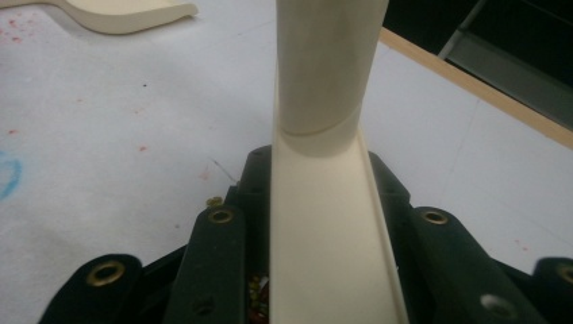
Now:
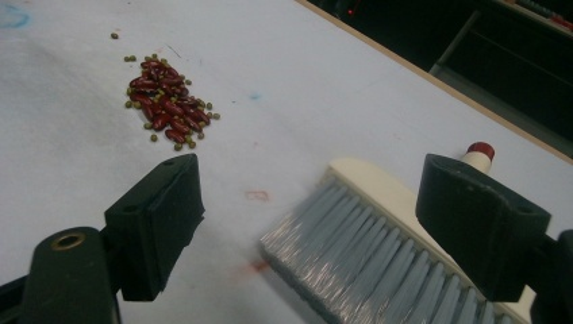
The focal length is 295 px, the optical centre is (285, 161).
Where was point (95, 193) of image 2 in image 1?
out of view
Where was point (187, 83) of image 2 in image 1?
hidden
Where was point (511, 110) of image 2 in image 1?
[541, 76]
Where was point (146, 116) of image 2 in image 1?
out of view
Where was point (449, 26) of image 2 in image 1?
out of view
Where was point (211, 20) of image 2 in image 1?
[251, 87]
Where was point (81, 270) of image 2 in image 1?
on the gripper
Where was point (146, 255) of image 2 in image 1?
on the gripper
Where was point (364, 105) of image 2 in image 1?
[464, 195]
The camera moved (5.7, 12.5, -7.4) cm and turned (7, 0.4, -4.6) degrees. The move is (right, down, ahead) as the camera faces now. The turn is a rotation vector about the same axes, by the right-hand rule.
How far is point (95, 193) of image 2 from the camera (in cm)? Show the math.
Match in image 1: out of view, so can't triangulate
Depth by eye ≈ 14.8 cm
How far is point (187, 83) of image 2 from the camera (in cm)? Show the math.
Match in image 1: hidden, so can't triangulate
Depth by eye ≈ 23.6 cm
